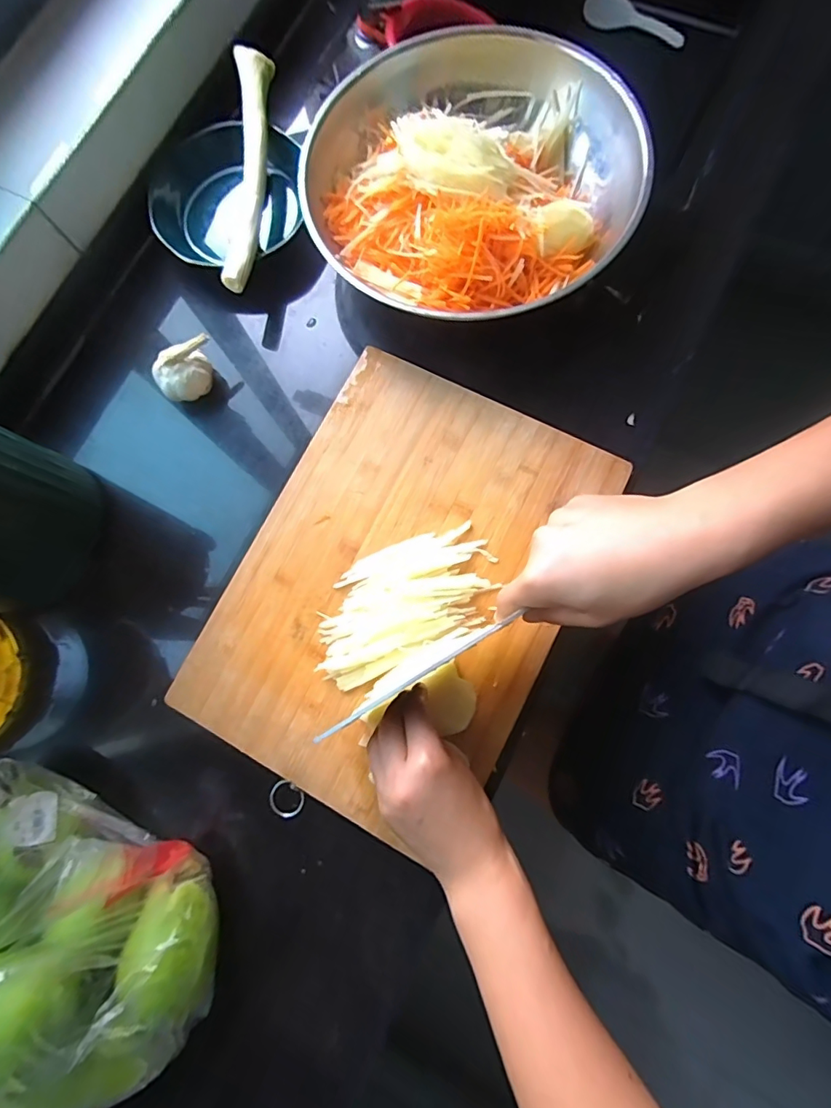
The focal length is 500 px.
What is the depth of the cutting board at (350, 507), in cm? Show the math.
Endpoints: (518, 411), (303, 792)
True size ≈ 37.9 cm
Apparent size = √((518 − 303)² + (792 − 411)²) = 437 px
Depth = focal length × true size / apparent size = 500 × 37.9 / 437 = 43.4 cm
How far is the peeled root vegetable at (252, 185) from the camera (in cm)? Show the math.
Endpoints: (252, 47), (239, 294)
True size ≈ 24.6 cm
Apparent size = √((252 − 239)² + (294 − 47)²) = 247 px
Depth = focal length × true size / apparent size = 500 × 24.6 / 247 = 49.8 cm
